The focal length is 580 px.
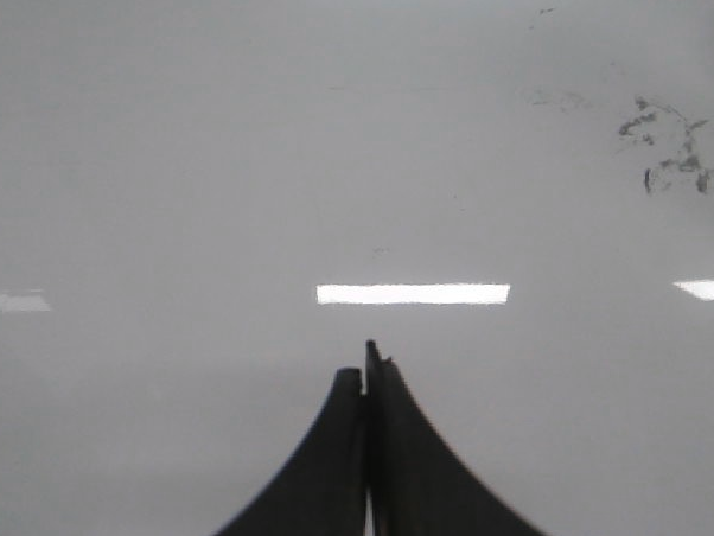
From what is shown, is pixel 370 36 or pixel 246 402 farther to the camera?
pixel 370 36

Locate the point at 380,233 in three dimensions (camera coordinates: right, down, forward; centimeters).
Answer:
(1.3, -2.0, 33.6)

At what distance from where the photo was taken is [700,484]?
314 mm

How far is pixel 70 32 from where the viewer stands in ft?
1.170

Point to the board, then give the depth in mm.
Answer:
(163, 158), 346 mm

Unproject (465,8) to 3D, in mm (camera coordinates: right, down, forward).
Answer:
(66, -157, 351)

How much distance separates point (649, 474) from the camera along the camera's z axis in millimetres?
315

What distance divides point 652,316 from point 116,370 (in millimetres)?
299

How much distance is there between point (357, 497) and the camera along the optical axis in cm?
7.1

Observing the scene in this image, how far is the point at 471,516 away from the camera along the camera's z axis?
0.067 metres

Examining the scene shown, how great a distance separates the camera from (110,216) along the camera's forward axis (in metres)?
0.342

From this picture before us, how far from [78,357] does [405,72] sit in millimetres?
249

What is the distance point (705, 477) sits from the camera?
0.314 metres

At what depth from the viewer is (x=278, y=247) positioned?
33.7cm

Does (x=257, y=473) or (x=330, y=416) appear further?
(x=257, y=473)

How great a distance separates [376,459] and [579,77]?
317 mm

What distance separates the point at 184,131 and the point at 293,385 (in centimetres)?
16.3

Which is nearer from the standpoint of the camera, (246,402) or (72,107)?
(246,402)
